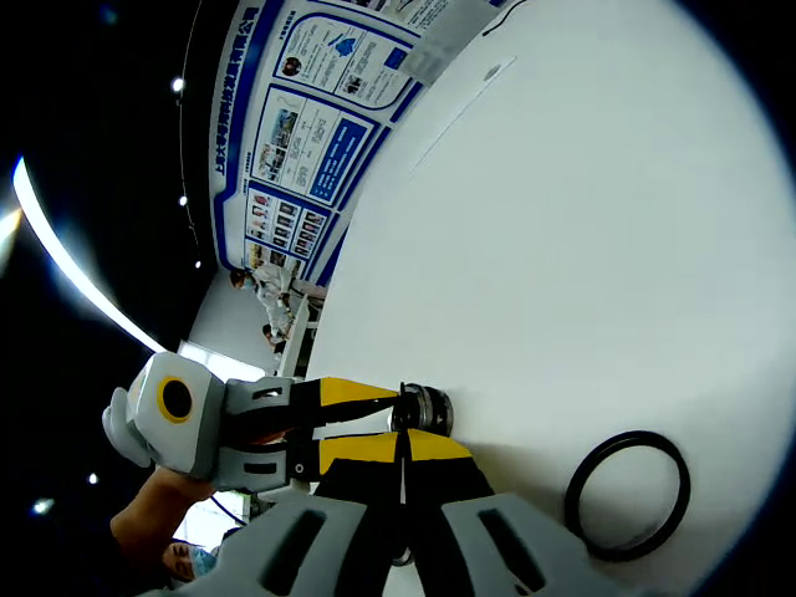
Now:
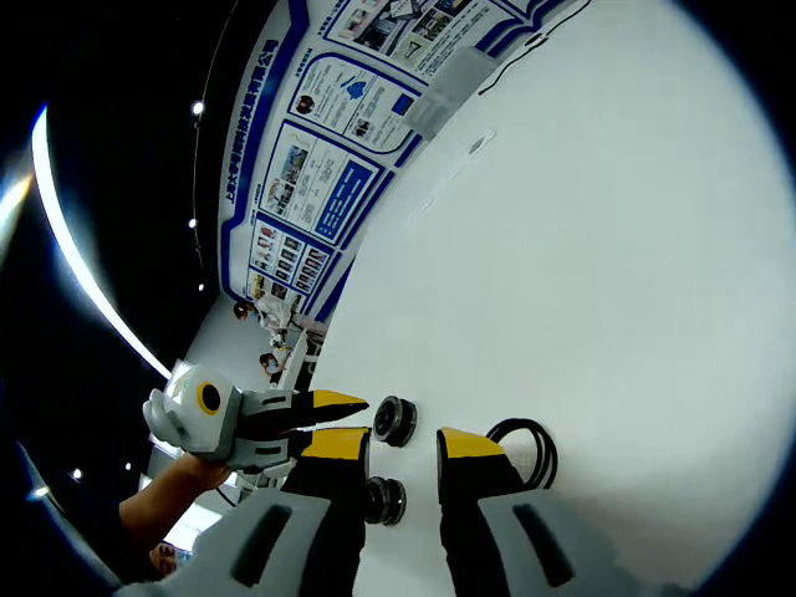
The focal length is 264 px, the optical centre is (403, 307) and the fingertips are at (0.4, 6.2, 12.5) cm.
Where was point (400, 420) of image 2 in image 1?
[431, 418]
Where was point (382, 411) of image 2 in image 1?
[399, 408]
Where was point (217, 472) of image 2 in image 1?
[203, 487]
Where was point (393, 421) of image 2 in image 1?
[420, 420]
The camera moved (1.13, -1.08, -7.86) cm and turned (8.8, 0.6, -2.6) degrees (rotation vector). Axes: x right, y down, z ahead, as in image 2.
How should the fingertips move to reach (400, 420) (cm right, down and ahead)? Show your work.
Match in image 1: (431, 418)
Lens distortion: small
Without the rotation = (431, 418) rotated by (-8.8, -0.6, 2.6) degrees = (424, 471)
Parallax in y = 471 - 420 = 51 px
Pixels from centre = 471 - 307 = 164 px
Depth = (focal length * move down - pixels from centre * move ahead) / parallax = (264 * (-1.08) - 164 * (-7.86)) / 51 = (-285.12 - (-1289.04)) / 51 = 1003.92 / 51 = 19.7 cm
Right of the camera ≈ -0.2 cm
Down from the camera ≈ 9.0 cm
From the fingertips = (right, down, depth) - fingertips = (-0.2, 9.0, 19.7) - (0.4, 6.2, 12.5) = (-0.6, 2.8, 7.2) cm
Would the fingertips close on that exact spot? no
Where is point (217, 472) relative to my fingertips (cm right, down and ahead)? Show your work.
Match in image 1: (203, 487)
Lens distortion: too large to triangulate
Depth ≈ 15.4 cm
Right of the camera ≈ -16.4 cm
Down from the camera ≈ 14.5 cm
From the fingertips = (right, down, depth) - fingertips = (-16.4, 14.5, 15.4) - (0.4, 6.2, 12.5) = (-16.8, 8.3, 2.9) cm
Would the fingertips close on that exact spot? no
